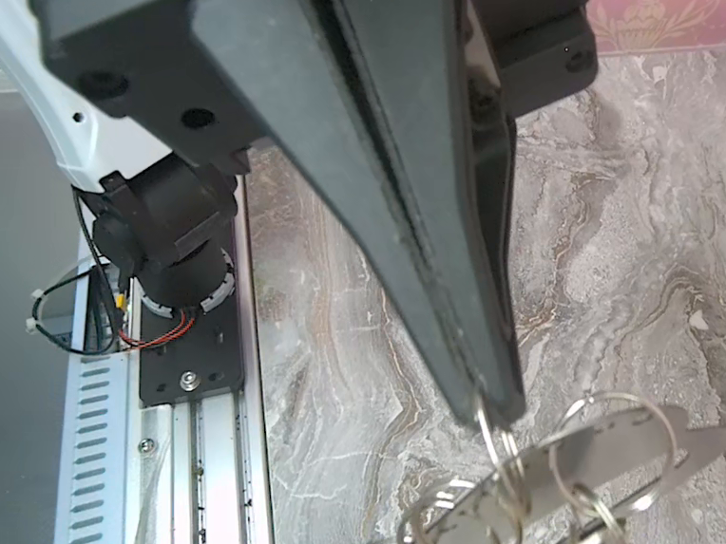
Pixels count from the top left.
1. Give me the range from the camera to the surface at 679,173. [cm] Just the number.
66.1
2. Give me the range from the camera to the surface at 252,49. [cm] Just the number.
11.7
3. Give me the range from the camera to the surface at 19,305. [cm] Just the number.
62.6
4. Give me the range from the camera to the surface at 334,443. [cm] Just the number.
52.9
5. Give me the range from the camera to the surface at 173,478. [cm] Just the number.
52.9
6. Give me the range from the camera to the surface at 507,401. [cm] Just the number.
10.5
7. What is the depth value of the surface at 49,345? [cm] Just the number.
60.2
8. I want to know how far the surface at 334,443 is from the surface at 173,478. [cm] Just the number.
10.9
